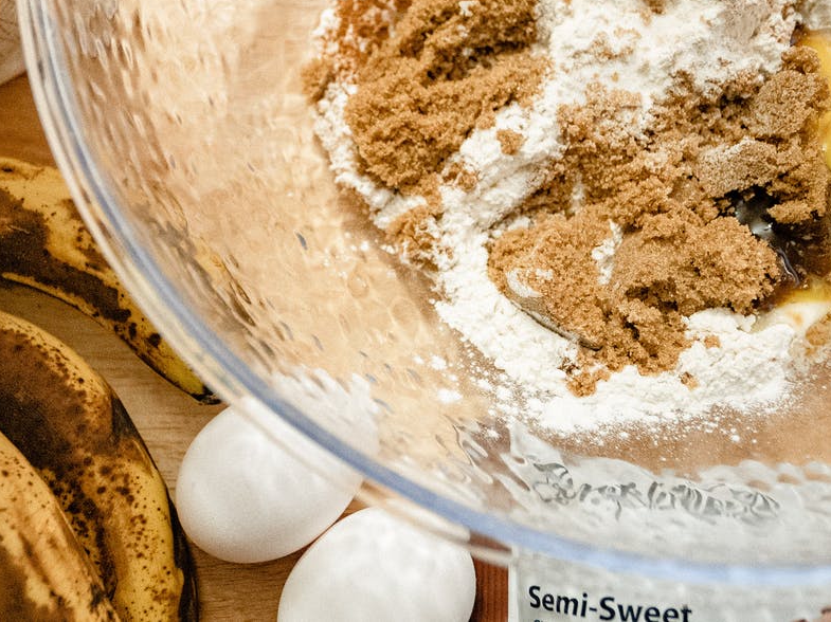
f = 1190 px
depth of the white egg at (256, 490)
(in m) 0.334 metres
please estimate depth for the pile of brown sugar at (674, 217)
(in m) 0.335 metres
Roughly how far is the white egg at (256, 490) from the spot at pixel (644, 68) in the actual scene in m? 0.162 metres
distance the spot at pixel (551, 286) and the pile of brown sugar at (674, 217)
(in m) 0.042 metres
